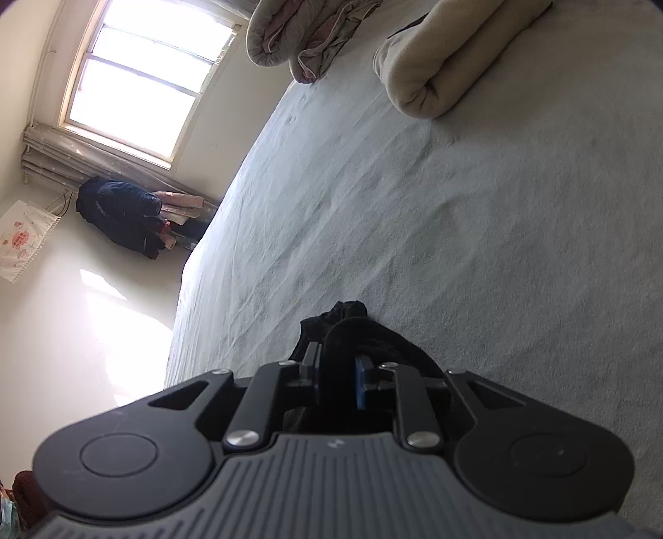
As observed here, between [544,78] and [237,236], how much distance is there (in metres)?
0.777

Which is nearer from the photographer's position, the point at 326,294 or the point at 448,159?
the point at 448,159

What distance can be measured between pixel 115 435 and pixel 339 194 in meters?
0.339

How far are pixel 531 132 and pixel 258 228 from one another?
1.835ft

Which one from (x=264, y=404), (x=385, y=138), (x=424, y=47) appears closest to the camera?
(x=264, y=404)

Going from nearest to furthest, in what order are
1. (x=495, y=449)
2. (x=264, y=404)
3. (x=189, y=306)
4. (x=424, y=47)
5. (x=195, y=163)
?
1. (x=495, y=449)
2. (x=264, y=404)
3. (x=424, y=47)
4. (x=189, y=306)
5. (x=195, y=163)

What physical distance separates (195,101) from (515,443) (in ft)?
8.830

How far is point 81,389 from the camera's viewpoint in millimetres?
1366

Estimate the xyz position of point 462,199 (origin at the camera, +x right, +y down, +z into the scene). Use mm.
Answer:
(88, -51, 194)

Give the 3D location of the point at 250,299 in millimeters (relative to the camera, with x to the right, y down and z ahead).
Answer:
(-144, 44, 517)

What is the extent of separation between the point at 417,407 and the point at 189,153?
275.9cm

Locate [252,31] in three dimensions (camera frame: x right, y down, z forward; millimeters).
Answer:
(-218, -649, 612)

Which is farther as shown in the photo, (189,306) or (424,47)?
(189,306)

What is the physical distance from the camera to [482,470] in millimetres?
44

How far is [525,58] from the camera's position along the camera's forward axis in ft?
0.529

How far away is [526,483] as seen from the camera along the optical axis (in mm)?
38

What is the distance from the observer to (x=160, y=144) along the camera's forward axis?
7.402ft

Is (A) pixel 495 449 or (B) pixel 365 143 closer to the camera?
(A) pixel 495 449

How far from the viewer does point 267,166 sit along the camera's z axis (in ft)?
2.684

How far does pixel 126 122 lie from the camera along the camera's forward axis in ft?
6.652

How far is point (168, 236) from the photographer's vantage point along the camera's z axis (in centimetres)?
238.5

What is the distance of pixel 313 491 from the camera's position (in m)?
0.043

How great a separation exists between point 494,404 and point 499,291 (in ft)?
0.313
